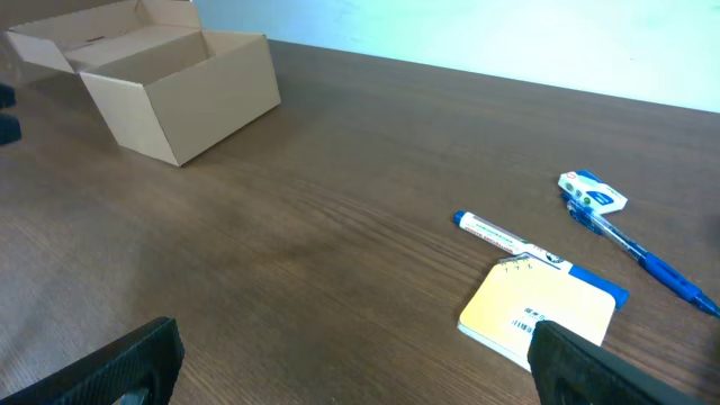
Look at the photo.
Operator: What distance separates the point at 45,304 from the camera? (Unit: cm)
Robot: 30 cm
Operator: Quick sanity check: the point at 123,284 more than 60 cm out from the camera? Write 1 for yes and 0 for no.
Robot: 0
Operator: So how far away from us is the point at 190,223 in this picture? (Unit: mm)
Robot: 365 mm
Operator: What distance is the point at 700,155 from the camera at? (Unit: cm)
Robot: 39 cm
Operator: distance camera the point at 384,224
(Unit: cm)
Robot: 34 cm
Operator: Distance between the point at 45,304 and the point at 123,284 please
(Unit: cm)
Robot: 6 cm
